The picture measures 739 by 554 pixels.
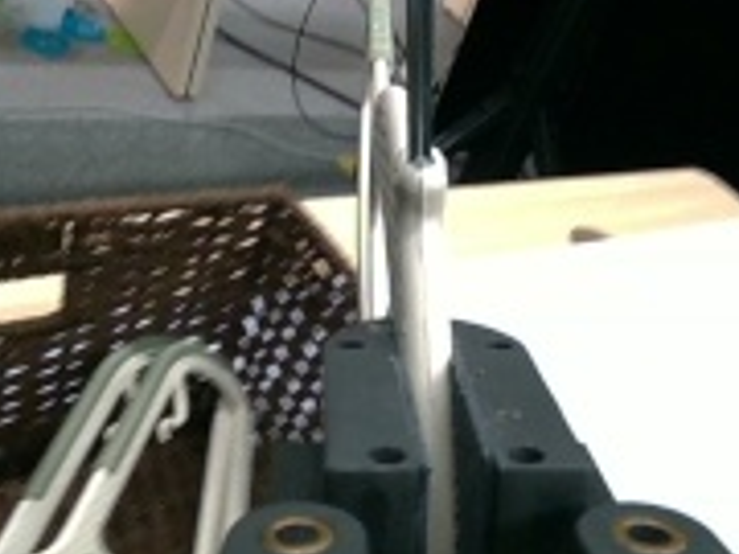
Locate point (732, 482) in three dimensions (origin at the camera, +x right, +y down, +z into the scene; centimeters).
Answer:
(20.6, 11.7, 50.3)

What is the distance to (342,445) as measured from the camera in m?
0.08

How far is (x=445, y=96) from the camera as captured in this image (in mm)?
1743

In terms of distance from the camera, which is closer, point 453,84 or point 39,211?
point 39,211

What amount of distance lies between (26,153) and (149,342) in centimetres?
139.8

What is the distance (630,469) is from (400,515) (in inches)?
17.10

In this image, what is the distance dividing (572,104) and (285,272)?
1.44m

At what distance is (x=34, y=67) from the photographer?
6.100 feet

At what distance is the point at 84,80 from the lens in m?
1.89

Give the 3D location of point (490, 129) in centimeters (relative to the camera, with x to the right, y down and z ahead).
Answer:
(23.6, -28.7, 177.5)

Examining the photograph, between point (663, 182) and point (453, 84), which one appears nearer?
point (663, 182)

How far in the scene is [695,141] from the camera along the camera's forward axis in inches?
58.55

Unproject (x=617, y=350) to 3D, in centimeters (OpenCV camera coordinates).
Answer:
(15.6, 4.7, 56.5)

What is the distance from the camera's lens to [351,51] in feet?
7.97

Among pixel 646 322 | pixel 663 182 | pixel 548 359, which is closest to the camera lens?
pixel 548 359

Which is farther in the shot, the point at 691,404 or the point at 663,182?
the point at 663,182

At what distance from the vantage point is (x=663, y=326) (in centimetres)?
60.6

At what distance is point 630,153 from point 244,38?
3.600 feet

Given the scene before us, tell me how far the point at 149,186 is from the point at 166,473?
1.37 m

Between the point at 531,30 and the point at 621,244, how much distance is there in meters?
1.08

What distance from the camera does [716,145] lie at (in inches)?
57.24

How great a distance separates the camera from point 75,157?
1.67 meters

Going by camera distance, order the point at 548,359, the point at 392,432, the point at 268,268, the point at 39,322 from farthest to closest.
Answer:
the point at 548,359
the point at 268,268
the point at 39,322
the point at 392,432
